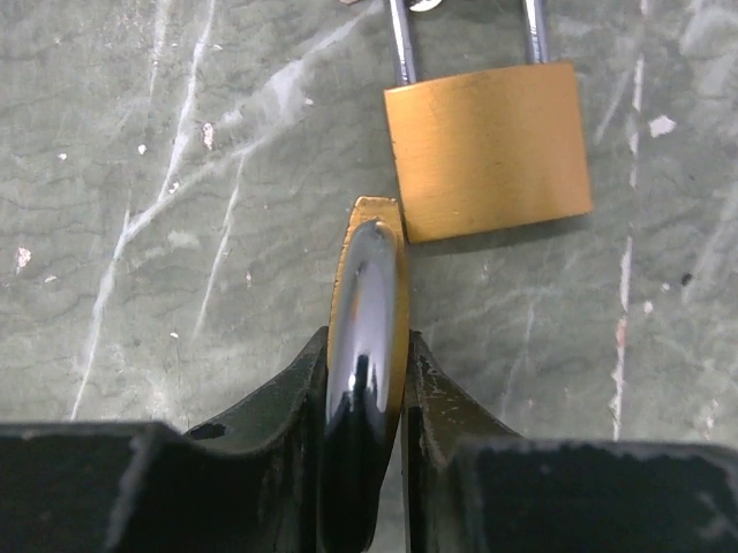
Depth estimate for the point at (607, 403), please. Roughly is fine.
0.17 metres
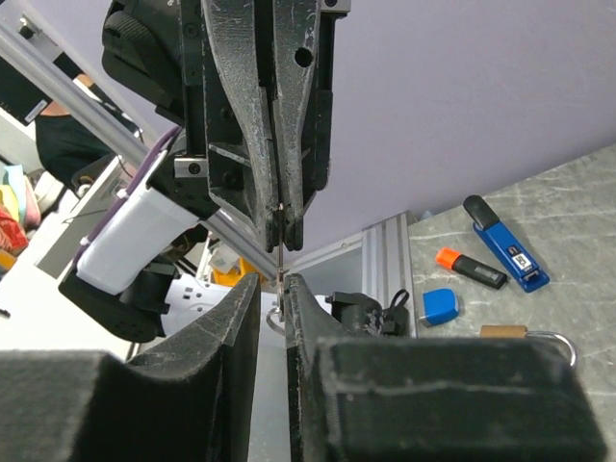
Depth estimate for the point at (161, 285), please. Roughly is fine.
0.49 metres
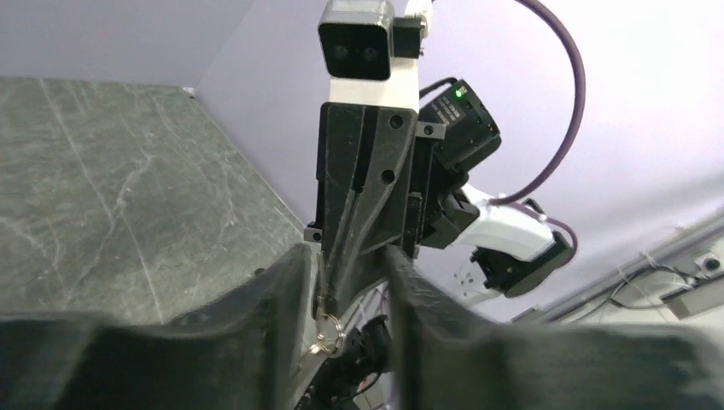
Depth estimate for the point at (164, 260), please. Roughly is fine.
0.58 metres
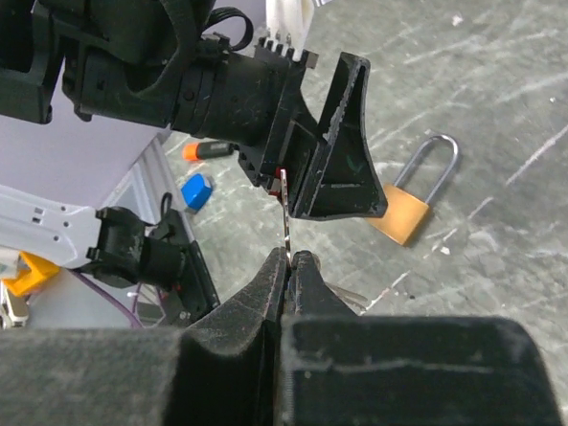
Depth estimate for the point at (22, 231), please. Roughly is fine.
0.44 metres
